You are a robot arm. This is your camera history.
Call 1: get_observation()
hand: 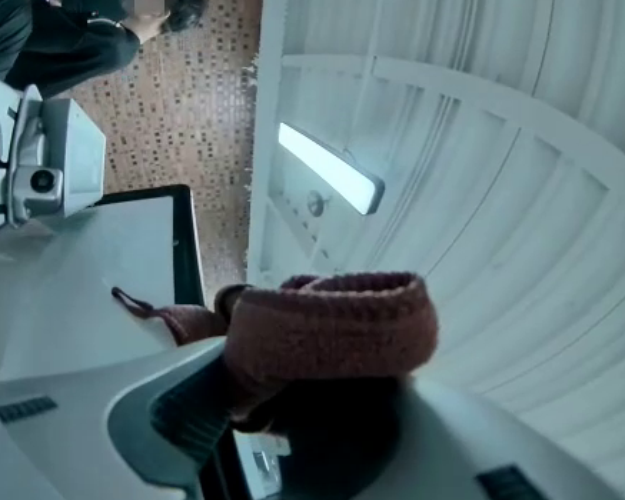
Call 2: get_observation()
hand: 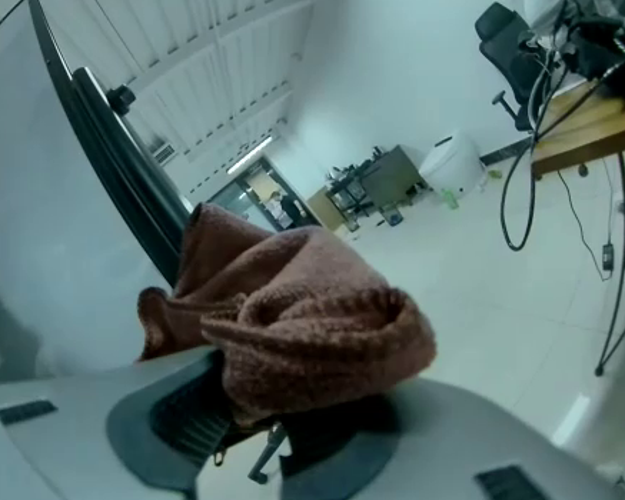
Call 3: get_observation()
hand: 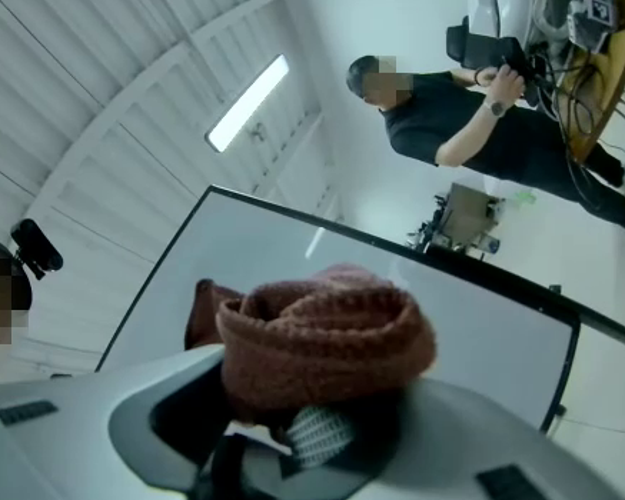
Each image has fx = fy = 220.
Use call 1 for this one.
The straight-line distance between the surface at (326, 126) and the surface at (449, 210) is 1.23 metres.
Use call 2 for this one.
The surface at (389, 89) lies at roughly 2.21 metres from the camera.
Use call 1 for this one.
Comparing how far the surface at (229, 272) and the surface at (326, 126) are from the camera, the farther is the surface at (229, 272).
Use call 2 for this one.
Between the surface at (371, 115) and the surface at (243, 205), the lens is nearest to the surface at (371, 115).
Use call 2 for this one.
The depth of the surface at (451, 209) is 1.98 metres.
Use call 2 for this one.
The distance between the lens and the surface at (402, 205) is 3.07 metres.
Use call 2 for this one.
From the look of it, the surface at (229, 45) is 1.70 metres from the camera.
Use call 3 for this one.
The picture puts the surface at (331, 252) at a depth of 0.43 metres.
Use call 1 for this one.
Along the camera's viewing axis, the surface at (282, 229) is 2.93 metres out.
